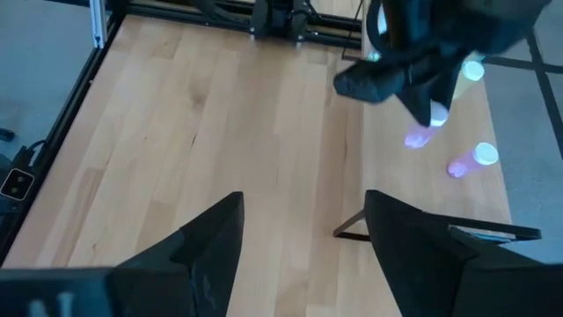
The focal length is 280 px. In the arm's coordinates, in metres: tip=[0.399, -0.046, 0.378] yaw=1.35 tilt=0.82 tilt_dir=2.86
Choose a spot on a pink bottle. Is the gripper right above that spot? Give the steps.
Pink bottle: at (481, 157)
Spot straight below the gripper: (272, 273)
Gap right in the image ≈ 0.236 m
Gap up in the image ≈ 0.112 m
Image right, in the arm's axes = (cos(yaw), sin(yaw)) = (cos(1.35), sin(1.35)) = (0.219, 0.976)
Image up, in the arm's axes = (-sin(yaw), cos(yaw)) = (-0.976, 0.219)
Move = gap right × image right + gap up × image up = 0.236 × (0.219, 0.976) + 0.112 × (-0.976, 0.219) = (-0.058, 0.255) m
New position = tip + move = (0.399, -0.046) + (-0.058, 0.255) = (0.341, 0.209) m
Length of the move = √((-0.058)² + 0.255²) = 0.262 m
Lined up (within 0.02 m)? 0.262 ≥ 0.02, so no
